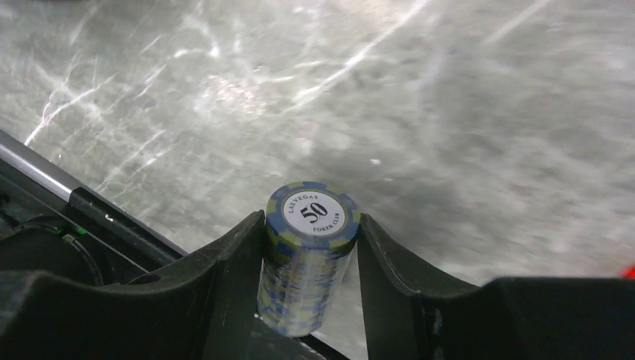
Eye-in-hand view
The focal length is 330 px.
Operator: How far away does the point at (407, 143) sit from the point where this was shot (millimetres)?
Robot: 153 millimetres.
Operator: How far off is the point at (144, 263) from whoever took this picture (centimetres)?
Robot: 20.8 centimetres.
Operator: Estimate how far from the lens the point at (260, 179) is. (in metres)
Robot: 0.175 metres.
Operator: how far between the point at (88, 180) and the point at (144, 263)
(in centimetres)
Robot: 6.2 centimetres.
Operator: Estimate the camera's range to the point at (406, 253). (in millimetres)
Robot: 95 millimetres.
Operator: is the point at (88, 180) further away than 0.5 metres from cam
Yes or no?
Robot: No.
